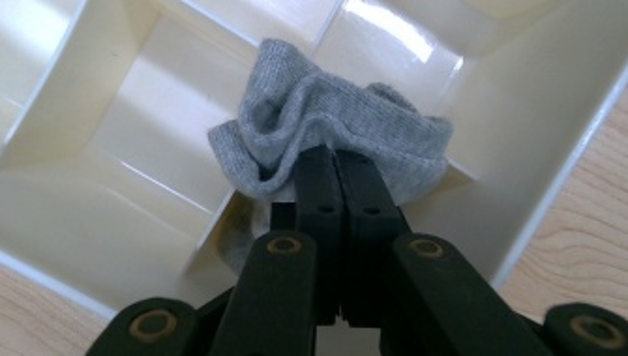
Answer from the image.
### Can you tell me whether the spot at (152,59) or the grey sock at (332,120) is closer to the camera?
grey sock at (332,120)

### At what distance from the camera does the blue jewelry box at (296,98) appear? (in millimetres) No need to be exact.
No blue jewelry box visible.

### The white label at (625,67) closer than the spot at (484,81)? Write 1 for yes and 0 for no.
No white label in this image.

